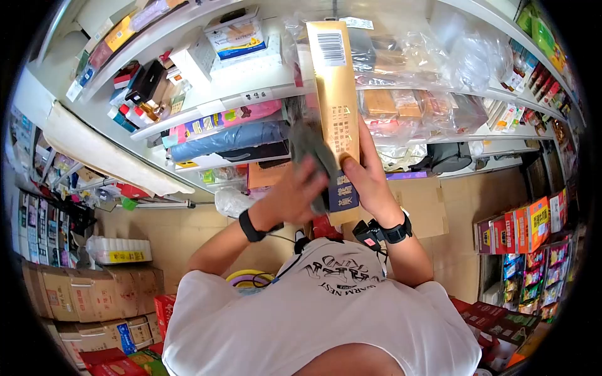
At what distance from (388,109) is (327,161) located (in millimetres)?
420

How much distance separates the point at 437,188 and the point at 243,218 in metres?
1.193

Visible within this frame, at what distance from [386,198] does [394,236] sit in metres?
0.080

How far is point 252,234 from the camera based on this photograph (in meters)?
0.338

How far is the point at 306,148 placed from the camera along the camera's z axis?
20.0cm

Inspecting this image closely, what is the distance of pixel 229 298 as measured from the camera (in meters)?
0.253

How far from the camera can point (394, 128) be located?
637 millimetres

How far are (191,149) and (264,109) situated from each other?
31.1cm

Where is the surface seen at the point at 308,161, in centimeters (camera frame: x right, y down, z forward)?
(1.2, -1.7, 22.0)

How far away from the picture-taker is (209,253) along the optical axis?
0.322 m

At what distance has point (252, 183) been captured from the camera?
0.951 m

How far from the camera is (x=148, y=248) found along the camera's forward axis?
5.055ft

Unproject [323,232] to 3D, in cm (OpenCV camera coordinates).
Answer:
(15.2, 33.3, 112.2)

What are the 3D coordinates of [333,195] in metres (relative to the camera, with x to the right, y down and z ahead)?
(0.047, 0.025, 0.252)

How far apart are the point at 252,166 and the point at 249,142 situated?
346 millimetres

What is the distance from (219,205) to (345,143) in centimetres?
102.2

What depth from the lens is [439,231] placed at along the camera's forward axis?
0.872 metres

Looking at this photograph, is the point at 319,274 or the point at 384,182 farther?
the point at 319,274

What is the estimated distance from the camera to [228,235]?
0.333m
